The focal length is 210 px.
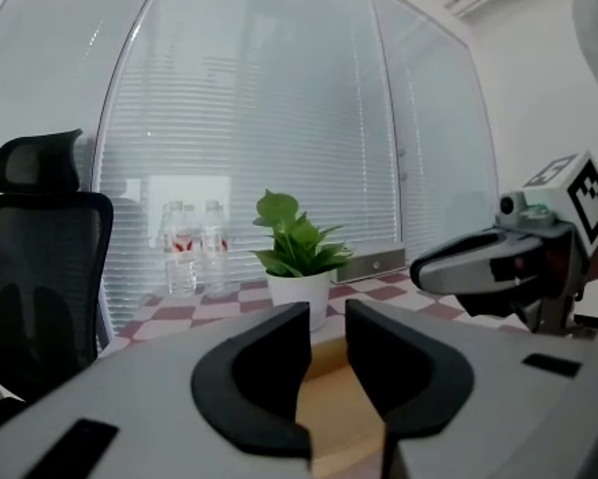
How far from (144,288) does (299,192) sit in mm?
556

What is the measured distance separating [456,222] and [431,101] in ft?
2.250

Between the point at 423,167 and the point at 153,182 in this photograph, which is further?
the point at 423,167

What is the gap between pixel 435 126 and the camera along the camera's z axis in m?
0.841

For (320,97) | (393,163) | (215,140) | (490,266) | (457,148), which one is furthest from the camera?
(457,148)

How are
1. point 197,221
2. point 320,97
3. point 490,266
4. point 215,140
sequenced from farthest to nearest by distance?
point 320,97 > point 215,140 > point 197,221 > point 490,266

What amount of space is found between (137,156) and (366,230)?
2.614ft

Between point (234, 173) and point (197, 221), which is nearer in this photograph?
point (197, 221)

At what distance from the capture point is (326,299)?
1.073 ft

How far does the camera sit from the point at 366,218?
75.1 centimetres

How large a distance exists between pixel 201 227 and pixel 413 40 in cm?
147.2

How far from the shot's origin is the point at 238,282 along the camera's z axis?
1.948 feet

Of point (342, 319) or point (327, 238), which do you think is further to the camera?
point (327, 238)

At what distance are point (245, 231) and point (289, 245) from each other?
35.2 cm

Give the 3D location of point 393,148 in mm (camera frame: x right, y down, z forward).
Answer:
(397, -383, 762)

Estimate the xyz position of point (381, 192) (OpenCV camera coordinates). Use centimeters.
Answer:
(32.5, -18.4, 76.2)

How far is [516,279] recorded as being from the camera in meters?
0.108

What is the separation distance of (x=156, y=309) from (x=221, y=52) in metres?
0.781

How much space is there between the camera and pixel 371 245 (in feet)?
2.105

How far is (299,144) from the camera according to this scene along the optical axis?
64.8 centimetres

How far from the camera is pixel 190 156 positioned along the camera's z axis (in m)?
0.557

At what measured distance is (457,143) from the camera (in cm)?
90.7

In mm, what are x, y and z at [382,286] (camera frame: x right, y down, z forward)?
(198, 118, 474)
